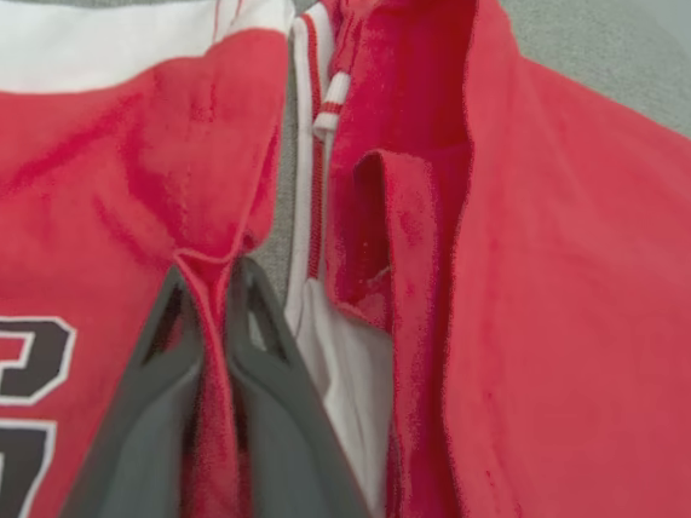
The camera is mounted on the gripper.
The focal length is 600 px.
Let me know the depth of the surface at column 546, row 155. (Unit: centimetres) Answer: around 16.8 centimetres
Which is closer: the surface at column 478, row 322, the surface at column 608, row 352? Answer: the surface at column 478, row 322
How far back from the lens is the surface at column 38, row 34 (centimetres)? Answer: around 13.2 centimetres
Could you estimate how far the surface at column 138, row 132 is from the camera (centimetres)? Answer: around 11.6 centimetres
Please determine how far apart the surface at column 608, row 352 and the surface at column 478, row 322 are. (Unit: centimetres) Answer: around 4.2 centimetres
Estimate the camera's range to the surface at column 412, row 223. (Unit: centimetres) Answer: around 13.6 centimetres
